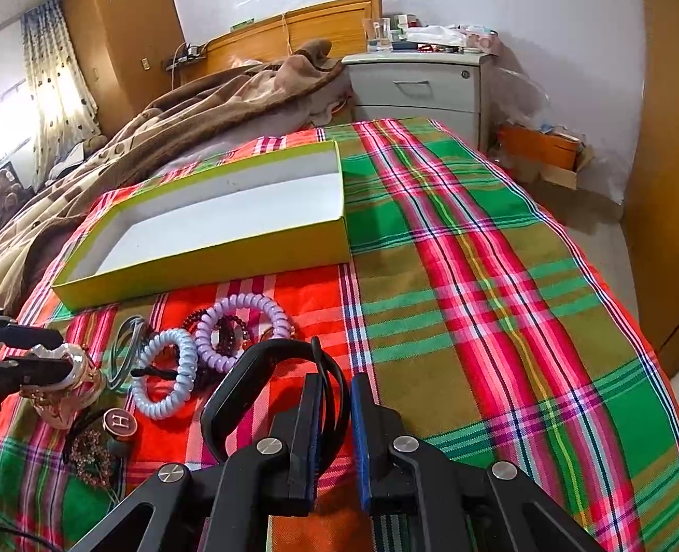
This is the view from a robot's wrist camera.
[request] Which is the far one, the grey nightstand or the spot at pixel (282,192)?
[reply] grey nightstand
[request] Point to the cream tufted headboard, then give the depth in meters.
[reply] no cream tufted headboard in this image
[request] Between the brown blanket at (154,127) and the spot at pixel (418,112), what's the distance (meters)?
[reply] 0.936
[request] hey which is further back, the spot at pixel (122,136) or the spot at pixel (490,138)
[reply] spot at pixel (122,136)
